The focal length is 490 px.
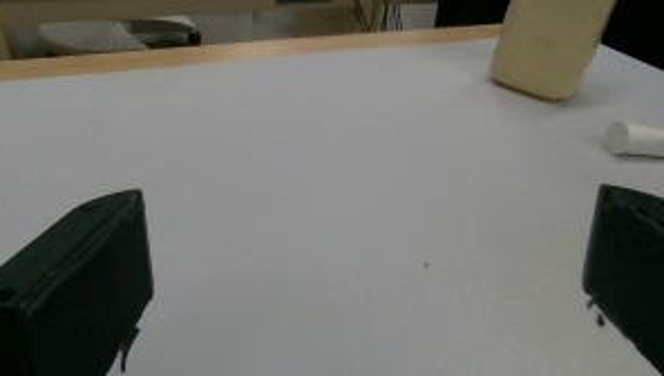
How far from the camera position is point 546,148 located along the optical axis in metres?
0.39

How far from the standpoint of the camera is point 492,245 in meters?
0.29

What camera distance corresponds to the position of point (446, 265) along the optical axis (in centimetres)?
26.9

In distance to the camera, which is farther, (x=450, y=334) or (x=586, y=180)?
(x=586, y=180)

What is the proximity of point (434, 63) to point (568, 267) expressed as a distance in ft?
0.97

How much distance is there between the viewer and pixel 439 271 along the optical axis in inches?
10.40

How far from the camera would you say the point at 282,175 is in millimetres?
319

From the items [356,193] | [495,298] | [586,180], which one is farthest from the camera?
[586,180]

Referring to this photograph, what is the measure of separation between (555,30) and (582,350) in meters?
0.30

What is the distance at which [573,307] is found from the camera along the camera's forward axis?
0.26 meters

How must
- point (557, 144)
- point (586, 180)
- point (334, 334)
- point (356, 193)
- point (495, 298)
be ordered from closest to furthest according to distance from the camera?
1. point (334, 334)
2. point (495, 298)
3. point (356, 193)
4. point (586, 180)
5. point (557, 144)

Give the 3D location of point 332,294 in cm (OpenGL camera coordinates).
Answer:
(0.0, -5.3, -24.2)

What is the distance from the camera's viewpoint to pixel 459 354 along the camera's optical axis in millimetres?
223

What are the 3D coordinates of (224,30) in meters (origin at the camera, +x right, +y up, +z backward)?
(-0.487, 0.713, -2.166)

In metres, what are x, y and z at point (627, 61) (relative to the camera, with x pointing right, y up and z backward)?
(0.357, 0.153, -0.594)

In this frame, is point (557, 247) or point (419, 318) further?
point (557, 247)

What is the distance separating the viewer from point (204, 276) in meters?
0.24

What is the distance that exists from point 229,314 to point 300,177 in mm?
118

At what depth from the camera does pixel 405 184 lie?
1.071 feet

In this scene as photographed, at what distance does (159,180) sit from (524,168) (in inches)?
10.12

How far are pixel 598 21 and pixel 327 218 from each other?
0.31 metres

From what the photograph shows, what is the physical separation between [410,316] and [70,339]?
19.1cm

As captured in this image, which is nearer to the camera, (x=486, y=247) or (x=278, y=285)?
(x=278, y=285)
